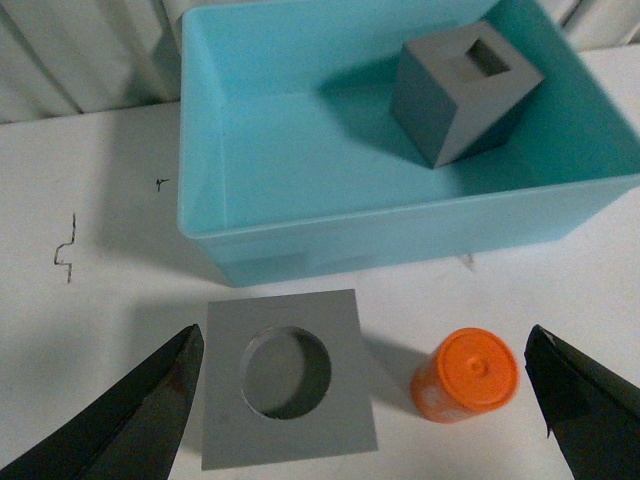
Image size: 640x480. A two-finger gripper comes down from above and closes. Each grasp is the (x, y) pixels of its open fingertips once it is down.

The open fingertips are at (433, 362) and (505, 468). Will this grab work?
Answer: No

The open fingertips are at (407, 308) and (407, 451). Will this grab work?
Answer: No

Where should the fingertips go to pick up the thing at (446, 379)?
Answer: [[430, 329], [495, 430]]

